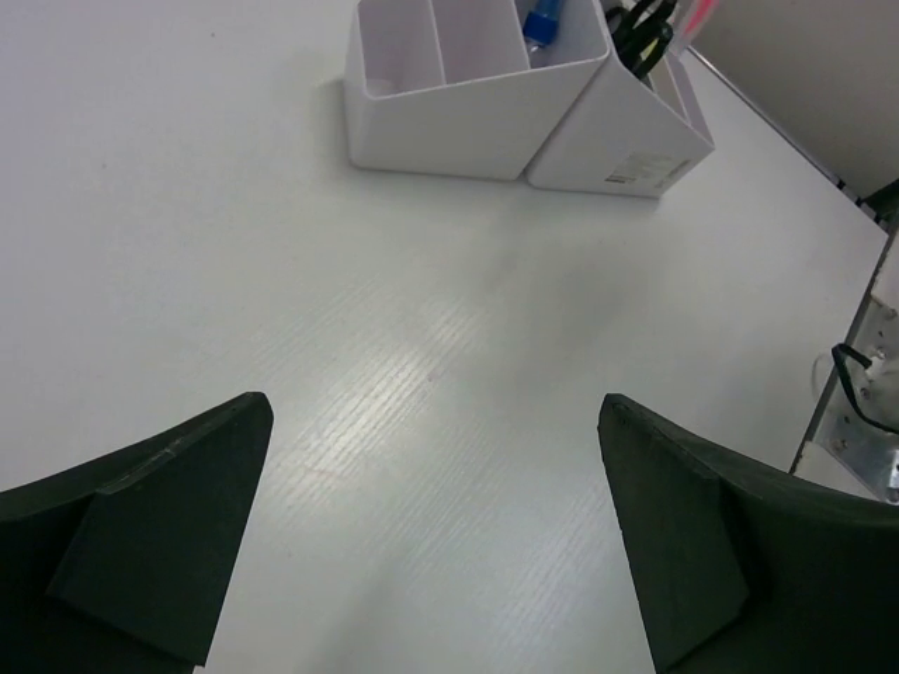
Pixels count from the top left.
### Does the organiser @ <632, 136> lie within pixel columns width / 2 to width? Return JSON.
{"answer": "yes"}

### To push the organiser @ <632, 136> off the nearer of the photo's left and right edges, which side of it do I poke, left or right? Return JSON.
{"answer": "left"}

